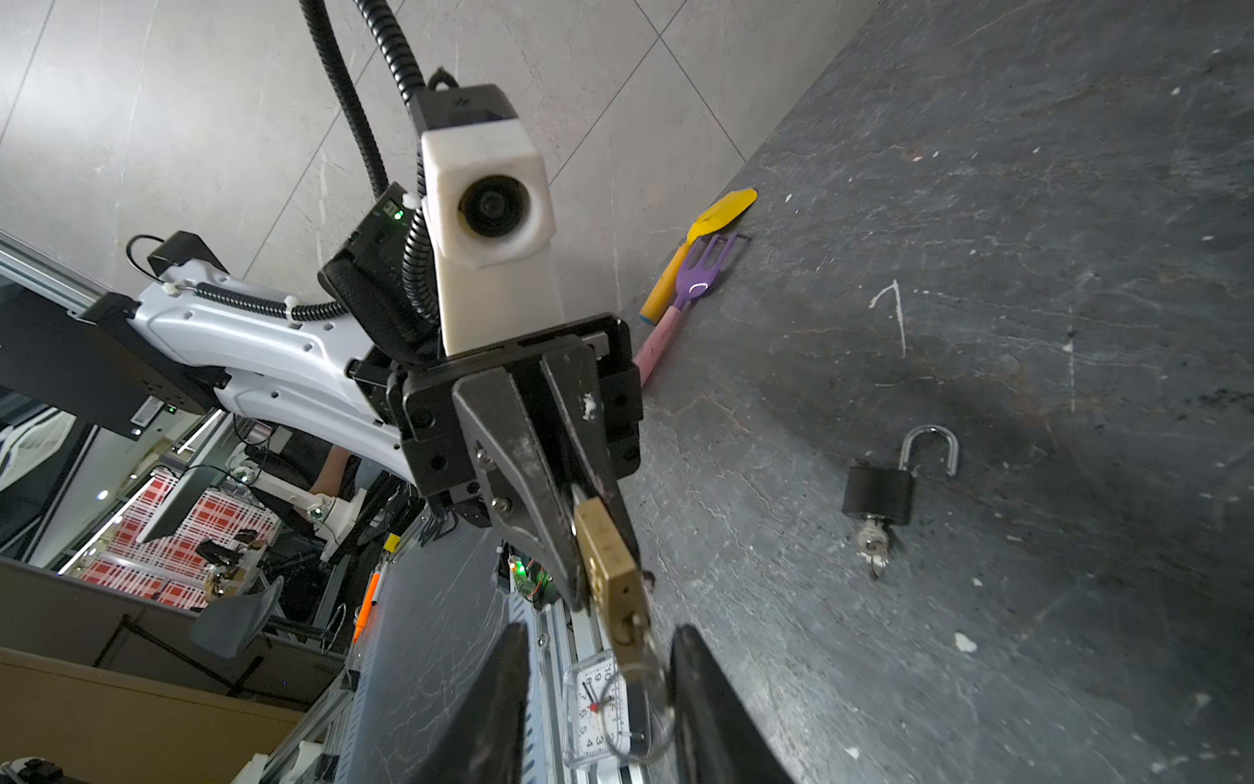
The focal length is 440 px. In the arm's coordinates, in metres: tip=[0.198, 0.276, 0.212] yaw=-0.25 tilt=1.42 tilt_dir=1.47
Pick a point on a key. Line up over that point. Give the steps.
Key: pixel (637, 654)
Spot straight below the gripper: (625, 658)
Error right in the picture ≈ 0.001 m
Error up in the picture ≈ 0.001 m
Picture right, in the arm's axes = (cos(yaw), sin(yaw)) = (cos(-0.25), sin(-0.25)) = (0.969, -0.247)
Picture up, in the arm's axes = (-sin(yaw), cos(yaw)) = (0.247, 0.969)
Move = error right * picture right + error up * picture up = 0.001 * (0.969, -0.247) + 0.001 * (0.247, 0.969) = (0.001, 0.001) m
Target = tip + move = (0.198, 0.276) + (0.001, 0.001) = (0.199, 0.277) m
Length of the move = sqrt(0.001^2 + 0.001^2) = 0.001 m
Lined up before moving (within 0.02 m)? 0.001 < 0.02, so yes
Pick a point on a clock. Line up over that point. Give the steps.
Clock: pixel (596, 713)
Spot straight below the gripper: (625, 658)
Error right in the picture ≈ -0.176 m
Error up in the picture ≈ 0.064 m, ignoring height (the point only appears below the landing spot because of the viewpoint)
Picture right, in the arm's axes = (cos(yaw), sin(yaw)) = (cos(-0.25), sin(-0.25)) = (0.969, -0.247)
Picture up, in the arm's axes = (-sin(yaw), cos(yaw)) = (0.247, 0.969)
Move = error right * picture right + error up * picture up = -0.176 * (0.969, -0.247) + 0.064 * (0.247, 0.969) = (-0.155, 0.105) m
Target = tip + move = (0.198, 0.276) + (-0.155, 0.105) = (0.043, 0.381) m
Length of the move = sqrt((-0.155)^2 + 0.105^2) = 0.187 m
Lined up before moving (within 0.02 m)? 0.187 >= 0.02, so no
